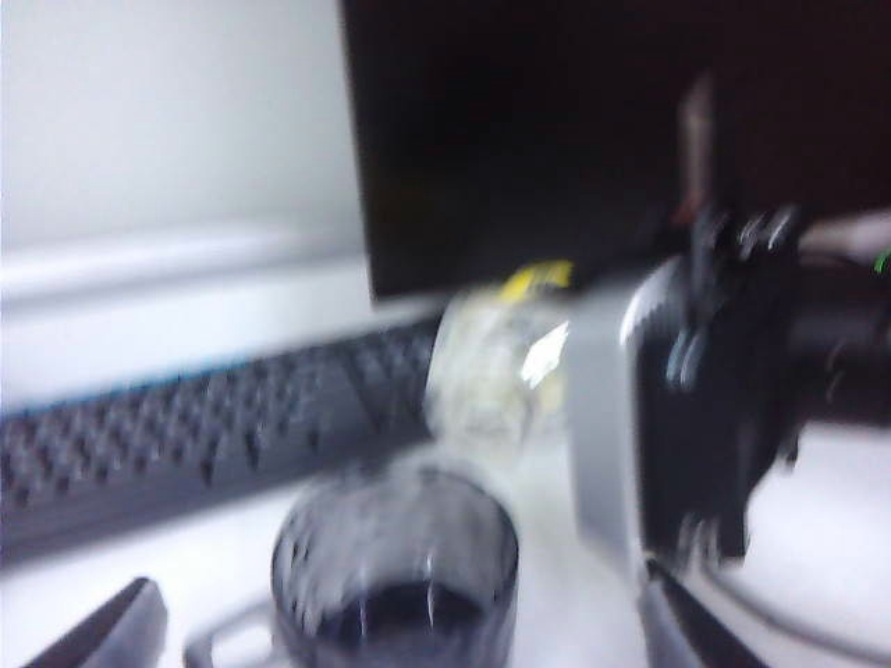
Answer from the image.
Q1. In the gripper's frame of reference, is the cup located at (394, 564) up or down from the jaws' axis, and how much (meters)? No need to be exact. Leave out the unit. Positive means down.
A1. 0.12

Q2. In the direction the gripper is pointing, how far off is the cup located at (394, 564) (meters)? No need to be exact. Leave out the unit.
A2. 0.11

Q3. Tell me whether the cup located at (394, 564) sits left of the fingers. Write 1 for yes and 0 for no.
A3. 1

